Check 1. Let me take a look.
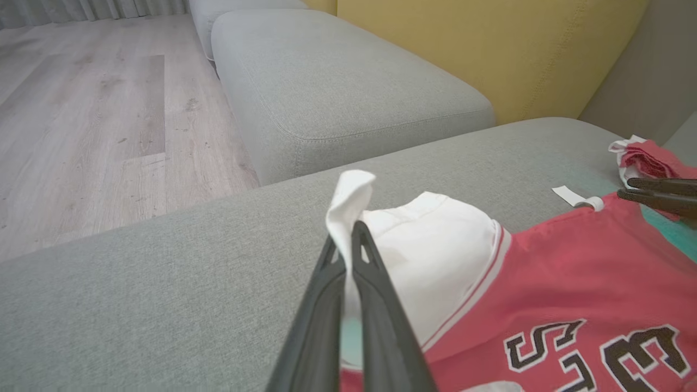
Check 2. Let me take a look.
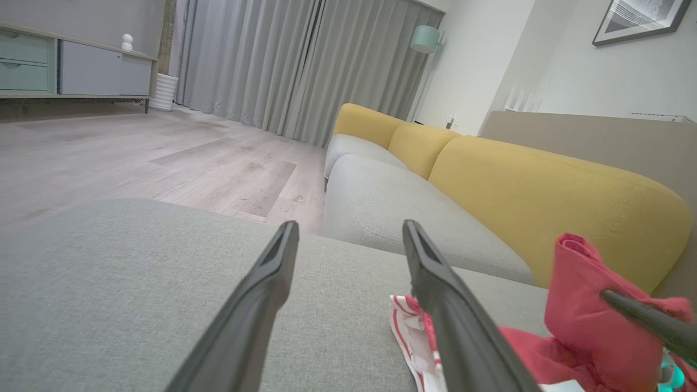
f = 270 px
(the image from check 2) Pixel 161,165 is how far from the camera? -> Approx. 144.9 centimetres
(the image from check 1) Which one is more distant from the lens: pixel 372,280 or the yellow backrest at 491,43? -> The yellow backrest at 491,43
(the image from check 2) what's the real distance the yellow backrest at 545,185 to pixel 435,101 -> Approx. 222.9 centimetres
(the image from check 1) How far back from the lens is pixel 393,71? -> Approx. 64.7 centimetres
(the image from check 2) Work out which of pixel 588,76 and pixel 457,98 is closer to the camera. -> Pixel 588,76
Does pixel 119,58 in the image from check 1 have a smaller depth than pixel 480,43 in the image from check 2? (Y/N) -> Y
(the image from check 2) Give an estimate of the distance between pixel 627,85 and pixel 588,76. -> Approx. 27.2 centimetres
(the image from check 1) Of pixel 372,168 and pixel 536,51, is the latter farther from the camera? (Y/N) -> Y
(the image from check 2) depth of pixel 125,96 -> Approx. 209.3 centimetres
